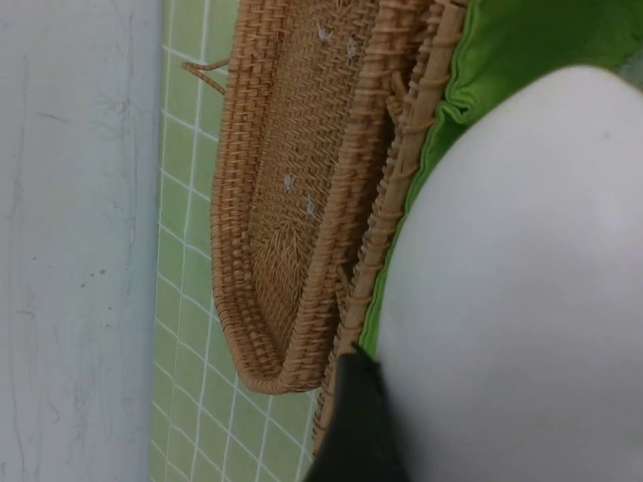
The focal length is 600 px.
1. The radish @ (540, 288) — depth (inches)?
It's 4 inches away.
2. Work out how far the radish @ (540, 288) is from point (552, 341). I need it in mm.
It's about 8 millimetres.
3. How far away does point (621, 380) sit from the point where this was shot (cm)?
Looks like 9 centimetres.
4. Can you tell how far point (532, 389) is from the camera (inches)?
Depth: 4 inches.
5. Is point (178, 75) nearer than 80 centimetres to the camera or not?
Yep.
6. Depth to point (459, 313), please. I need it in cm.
9 centimetres, roughly.
